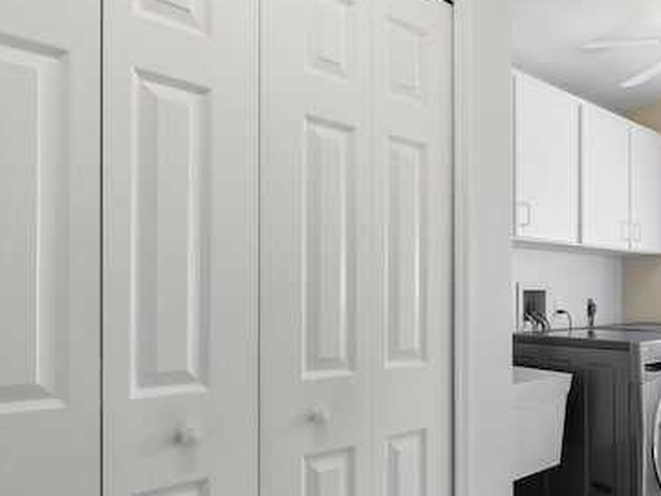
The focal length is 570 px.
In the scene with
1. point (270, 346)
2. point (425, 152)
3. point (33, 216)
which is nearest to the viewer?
point (33, 216)

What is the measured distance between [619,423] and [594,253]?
59.1 inches

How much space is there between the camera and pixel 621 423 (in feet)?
6.92

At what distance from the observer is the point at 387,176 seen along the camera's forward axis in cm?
151

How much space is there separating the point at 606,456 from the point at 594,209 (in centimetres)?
130

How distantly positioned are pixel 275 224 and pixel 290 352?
293mm

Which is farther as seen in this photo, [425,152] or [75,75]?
[425,152]

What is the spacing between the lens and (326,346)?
4.55 ft

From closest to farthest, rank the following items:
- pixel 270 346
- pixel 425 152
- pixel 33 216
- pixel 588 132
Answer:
pixel 33 216, pixel 270 346, pixel 425 152, pixel 588 132

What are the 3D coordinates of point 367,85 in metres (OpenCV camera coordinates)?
(0.10, -0.41, 1.49)

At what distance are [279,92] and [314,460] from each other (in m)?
0.86

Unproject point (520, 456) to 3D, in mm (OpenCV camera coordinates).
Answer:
(691, 760, 1957)

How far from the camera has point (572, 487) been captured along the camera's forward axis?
2.30 m

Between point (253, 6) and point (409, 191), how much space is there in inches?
22.4

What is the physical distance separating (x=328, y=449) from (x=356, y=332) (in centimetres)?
29

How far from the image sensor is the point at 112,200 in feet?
3.80

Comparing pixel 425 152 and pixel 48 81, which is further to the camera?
pixel 425 152

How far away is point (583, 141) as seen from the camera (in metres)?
2.82

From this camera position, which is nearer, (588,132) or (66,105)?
(66,105)

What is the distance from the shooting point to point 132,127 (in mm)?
1188

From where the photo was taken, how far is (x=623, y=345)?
2.13 metres

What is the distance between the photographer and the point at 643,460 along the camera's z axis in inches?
80.6

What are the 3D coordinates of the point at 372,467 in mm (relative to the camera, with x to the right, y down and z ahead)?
(110, 566, 1437)
